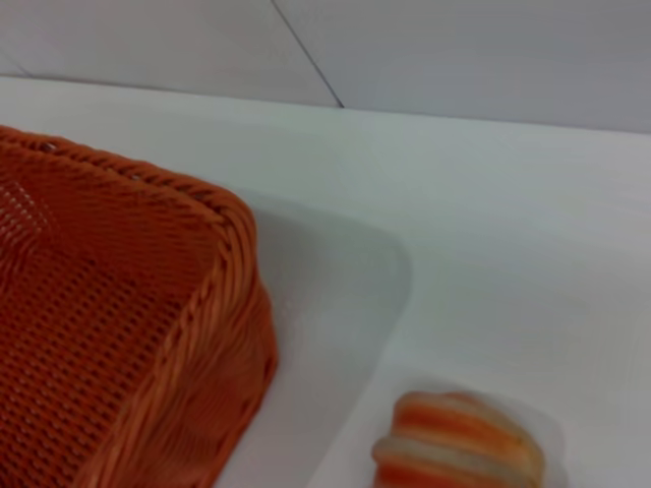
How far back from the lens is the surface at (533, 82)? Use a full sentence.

The surface at (533, 82) lies at roughly 281 millimeters from the camera.

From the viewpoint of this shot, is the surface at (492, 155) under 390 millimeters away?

Yes.

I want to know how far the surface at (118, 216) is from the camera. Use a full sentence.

Seen from the camera, the surface at (118, 216) lies at a depth of 318 millimeters.

